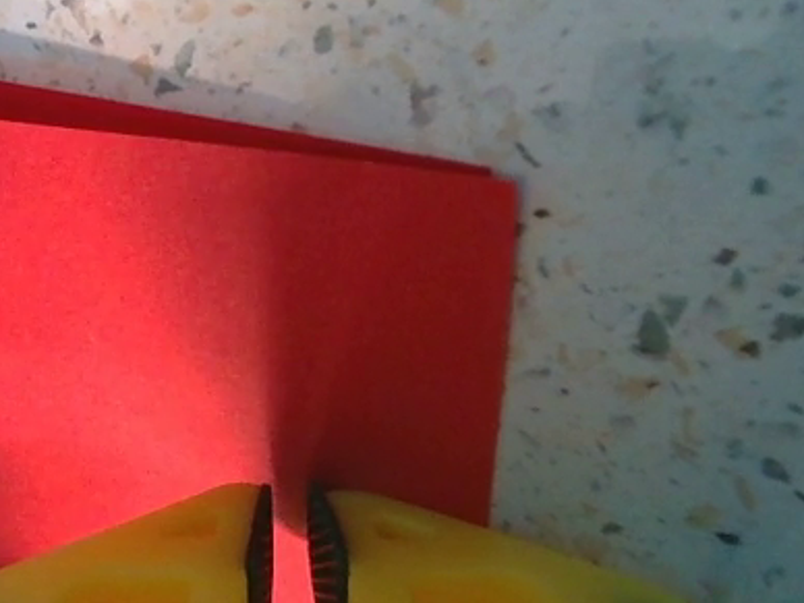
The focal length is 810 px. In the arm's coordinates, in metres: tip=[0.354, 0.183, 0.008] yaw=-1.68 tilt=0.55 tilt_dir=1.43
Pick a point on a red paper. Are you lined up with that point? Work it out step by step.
Red paper: at (141, 307)
Where the gripper would land: (297, 522)
Gap right in the image ≈ -0.020 m
Gap up in the image ≈ 0.023 m
Image right, in the arm's axes = (cos(yaw), sin(yaw)) = (cos(-1.68), sin(-1.68)) = (-0.109, -0.994)
Image up, in the arm's axes = (-sin(yaw), cos(yaw)) = (0.994, -0.109)
Move = gap right × image right + gap up × image up = -0.020 × (-0.109, -0.994) + 0.023 × (0.994, -0.109) = (0.025, 0.017) m
New position = tip + move = (0.354, 0.183) + (0.025, 0.017) = (0.379, 0.200) m
Distance to move = √(0.025² + 0.017²) = 0.030 m
Lined up (within 0.02 m)? 0.030 ≥ 0.02, so no
